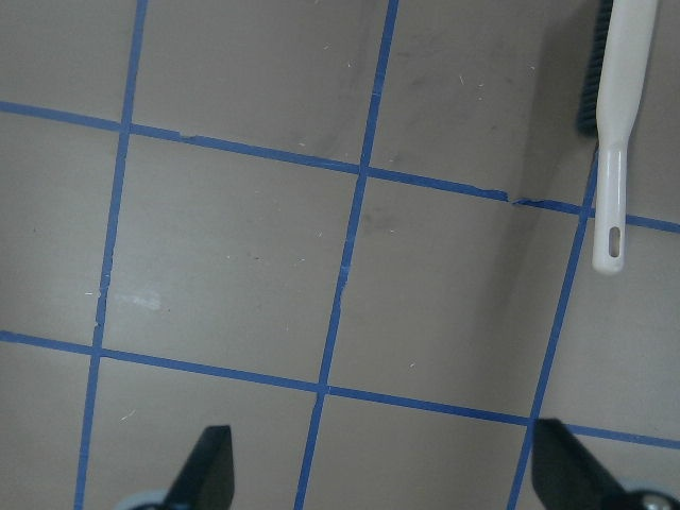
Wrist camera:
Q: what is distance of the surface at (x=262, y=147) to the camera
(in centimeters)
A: Around 50.2 centimeters
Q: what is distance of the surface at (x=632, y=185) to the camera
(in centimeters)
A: Around 51.5 centimeters
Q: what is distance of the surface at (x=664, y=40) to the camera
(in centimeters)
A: Around 49.4 centimeters
